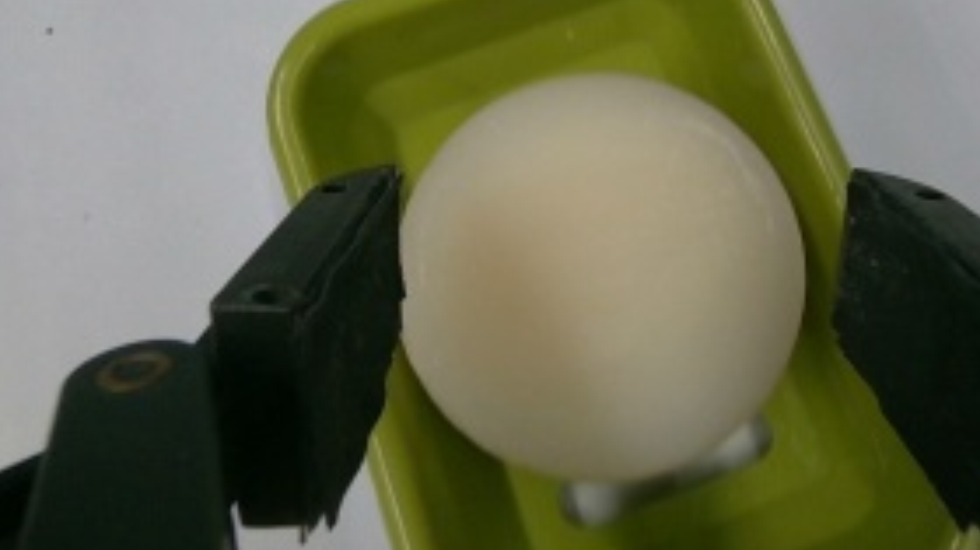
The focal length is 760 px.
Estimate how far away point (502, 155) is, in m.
0.120
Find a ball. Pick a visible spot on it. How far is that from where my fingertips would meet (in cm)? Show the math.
Where the fingertips would meet: at (604, 219), depth ≈ 11.2 cm
Ball: at (600, 267), depth ≈ 11.3 cm
Forward = object depth − fingertip depth = 11.3 − 11.2 = 0.1 cm
Right of the fingertips ≈ -0.1 cm
Down from the fingertips ≈ 0.7 cm
Total distance = √(forward² + right² + down²) = √(0.1² + (-0.1)² + 0.7²) = 0.7 cm
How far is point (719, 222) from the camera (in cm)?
11.3
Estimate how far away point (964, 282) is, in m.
0.072
